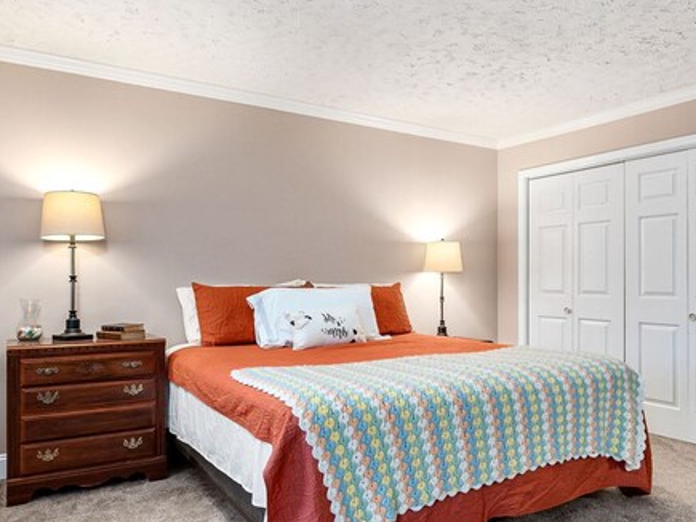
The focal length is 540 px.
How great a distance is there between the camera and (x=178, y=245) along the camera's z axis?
136 inches

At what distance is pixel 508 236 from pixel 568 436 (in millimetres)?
2859

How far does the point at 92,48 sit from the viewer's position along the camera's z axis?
3058 millimetres

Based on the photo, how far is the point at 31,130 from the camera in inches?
122

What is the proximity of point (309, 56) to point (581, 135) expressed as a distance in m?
2.39

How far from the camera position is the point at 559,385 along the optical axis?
227 centimetres

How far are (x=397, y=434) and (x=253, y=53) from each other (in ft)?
7.58

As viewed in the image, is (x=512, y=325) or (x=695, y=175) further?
(x=512, y=325)

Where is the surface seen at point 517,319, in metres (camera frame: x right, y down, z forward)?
(1.50, 0.52, 4.77)

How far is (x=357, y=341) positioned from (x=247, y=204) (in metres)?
1.27

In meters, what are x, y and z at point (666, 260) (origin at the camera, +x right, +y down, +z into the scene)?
(2.20, 0.00, 3.75)

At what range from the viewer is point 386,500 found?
1.75 meters

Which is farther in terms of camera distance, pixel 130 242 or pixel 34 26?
pixel 130 242

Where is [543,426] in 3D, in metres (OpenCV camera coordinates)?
(0.80, 0.68, 2.18)

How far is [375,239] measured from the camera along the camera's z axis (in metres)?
4.30

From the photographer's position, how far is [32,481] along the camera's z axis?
252cm

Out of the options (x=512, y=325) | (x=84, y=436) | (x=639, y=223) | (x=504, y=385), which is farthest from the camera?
(x=512, y=325)

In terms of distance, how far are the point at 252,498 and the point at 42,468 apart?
4.32 feet

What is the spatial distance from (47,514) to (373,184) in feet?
10.0

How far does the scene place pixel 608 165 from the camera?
4.16m

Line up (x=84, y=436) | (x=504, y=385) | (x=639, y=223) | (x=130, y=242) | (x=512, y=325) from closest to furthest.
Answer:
(x=504, y=385)
(x=84, y=436)
(x=130, y=242)
(x=639, y=223)
(x=512, y=325)

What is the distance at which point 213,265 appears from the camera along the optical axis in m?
3.58
